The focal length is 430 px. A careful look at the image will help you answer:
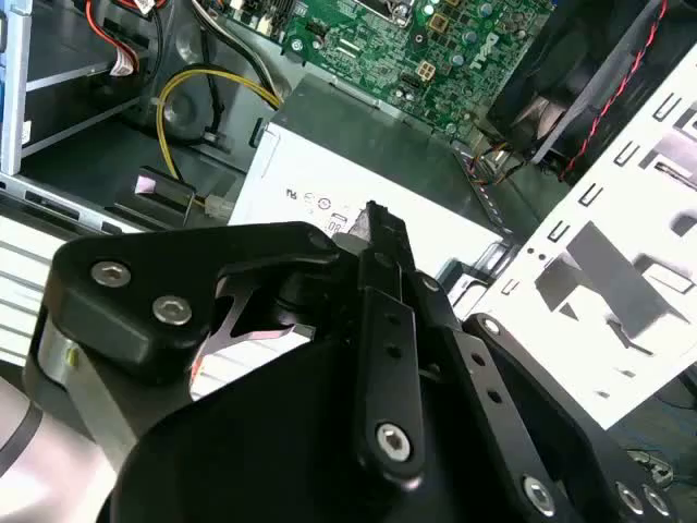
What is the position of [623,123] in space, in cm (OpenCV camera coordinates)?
(12.1, -5.9, 18.7)

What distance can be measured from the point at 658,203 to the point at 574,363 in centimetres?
20.3

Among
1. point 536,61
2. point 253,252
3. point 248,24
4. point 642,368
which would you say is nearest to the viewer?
point 253,252

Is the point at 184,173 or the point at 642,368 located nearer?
the point at 184,173

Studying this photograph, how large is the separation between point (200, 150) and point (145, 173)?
0.156m

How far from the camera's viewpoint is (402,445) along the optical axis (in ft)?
0.214

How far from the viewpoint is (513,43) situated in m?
0.304

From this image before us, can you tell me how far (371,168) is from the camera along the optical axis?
8.45 inches

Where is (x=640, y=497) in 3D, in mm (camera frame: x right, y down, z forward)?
(55, 45, 80)

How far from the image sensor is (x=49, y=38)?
0.829 feet

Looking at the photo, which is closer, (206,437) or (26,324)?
(206,437)

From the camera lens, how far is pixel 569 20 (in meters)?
0.234

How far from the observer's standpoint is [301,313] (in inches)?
4.46

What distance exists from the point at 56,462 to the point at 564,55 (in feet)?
1.662

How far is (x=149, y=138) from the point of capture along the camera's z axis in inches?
13.36

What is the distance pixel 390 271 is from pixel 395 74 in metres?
0.245

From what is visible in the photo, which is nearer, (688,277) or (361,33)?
(361,33)

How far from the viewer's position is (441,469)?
0.238 ft

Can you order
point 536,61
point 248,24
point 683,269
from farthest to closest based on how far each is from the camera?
point 683,269 > point 248,24 > point 536,61

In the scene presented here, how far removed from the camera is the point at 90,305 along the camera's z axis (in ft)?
0.230

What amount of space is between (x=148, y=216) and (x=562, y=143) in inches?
8.27

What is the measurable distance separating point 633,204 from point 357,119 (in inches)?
10.33

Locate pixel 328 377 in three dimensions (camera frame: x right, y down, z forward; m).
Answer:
(-0.004, 0.023, 0.084)
